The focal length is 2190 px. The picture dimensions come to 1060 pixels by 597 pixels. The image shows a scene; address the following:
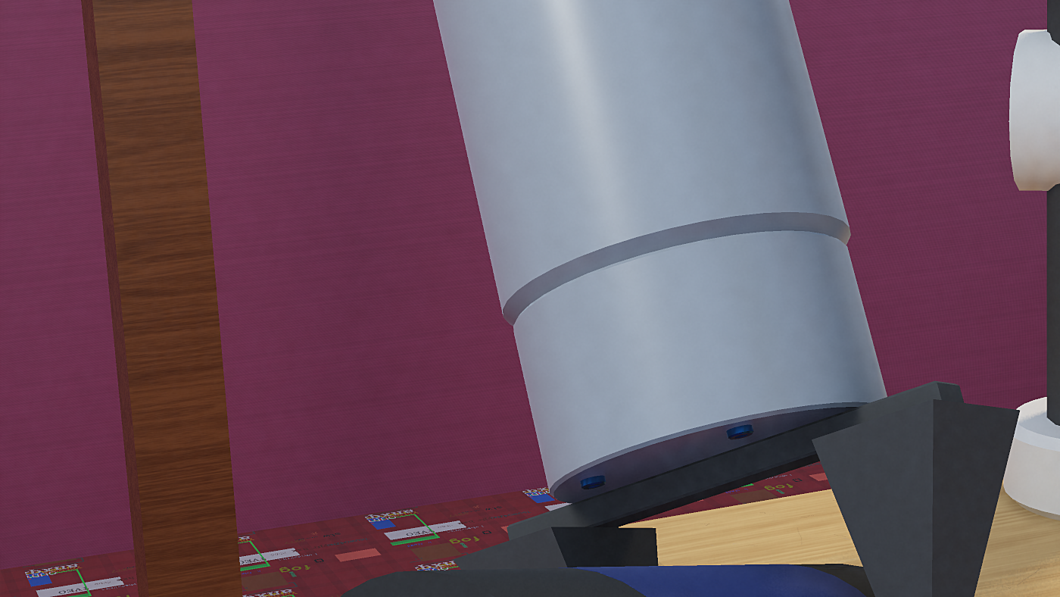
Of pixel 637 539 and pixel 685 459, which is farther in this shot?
pixel 637 539

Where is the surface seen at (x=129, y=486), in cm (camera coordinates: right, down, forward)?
(-45.2, 21.1, 247.1)

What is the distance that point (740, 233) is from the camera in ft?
1.36

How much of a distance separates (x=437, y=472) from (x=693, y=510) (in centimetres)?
41.2

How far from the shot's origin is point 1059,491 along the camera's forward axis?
2.927ft

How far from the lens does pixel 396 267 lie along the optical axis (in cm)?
338.1

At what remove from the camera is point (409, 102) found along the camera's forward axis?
3.34 metres

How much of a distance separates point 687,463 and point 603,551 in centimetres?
2.8

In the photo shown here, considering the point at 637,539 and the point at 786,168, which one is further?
the point at 637,539

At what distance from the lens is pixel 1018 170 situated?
885mm

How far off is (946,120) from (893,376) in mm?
439

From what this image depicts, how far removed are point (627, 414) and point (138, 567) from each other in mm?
2150

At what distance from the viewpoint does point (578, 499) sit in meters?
0.45

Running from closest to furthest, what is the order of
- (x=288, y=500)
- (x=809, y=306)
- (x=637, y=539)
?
(x=809, y=306)
(x=637, y=539)
(x=288, y=500)

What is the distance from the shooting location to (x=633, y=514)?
441 mm

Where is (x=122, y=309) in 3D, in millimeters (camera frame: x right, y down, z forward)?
(-440, 12, 2365)

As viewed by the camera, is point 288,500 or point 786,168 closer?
point 786,168

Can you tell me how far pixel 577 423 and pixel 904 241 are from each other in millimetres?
3297

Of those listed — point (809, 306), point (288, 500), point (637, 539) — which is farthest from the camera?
point (288, 500)

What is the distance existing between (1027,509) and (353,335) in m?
2.51

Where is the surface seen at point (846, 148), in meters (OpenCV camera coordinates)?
(0.518, -0.246, 3.586)

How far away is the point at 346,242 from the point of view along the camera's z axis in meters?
3.35

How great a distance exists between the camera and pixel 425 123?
3351 millimetres
